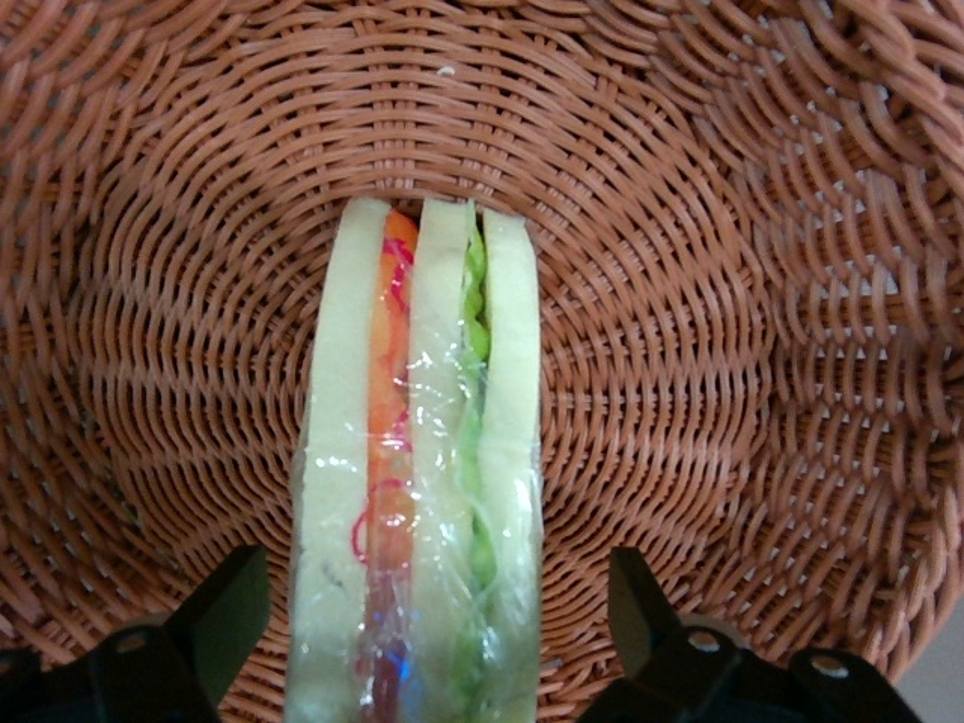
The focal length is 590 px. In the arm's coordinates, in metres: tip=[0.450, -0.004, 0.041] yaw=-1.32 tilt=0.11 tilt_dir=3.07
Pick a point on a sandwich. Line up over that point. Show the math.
Sandwich: at (419, 497)
Where the gripper would land: (442, 556)
Error right in the picture ≈ -0.001 m
Error up in the picture ≈ 0.038 m
Picture right, in the arm's axes = (cos(yaw), sin(yaw)) = (cos(-1.32), sin(-1.32)) = (0.248, -0.969)
Picture up, in the arm's axes = (-sin(yaw), cos(yaw)) = (0.969, 0.248)
Move = error right × picture right + error up × picture up = -0.001 × (0.248, -0.969) + 0.038 × (0.969, 0.248) = (0.037, 0.010) m
Target = tip + move = (0.450, -0.004) + (0.037, 0.010) = (0.487, 0.006) m
Distance to move = √(0.037² + 0.010²) = 0.038 m
Lined up to begin with (within 0.02 m)? 0.038 ≥ 0.02, so no
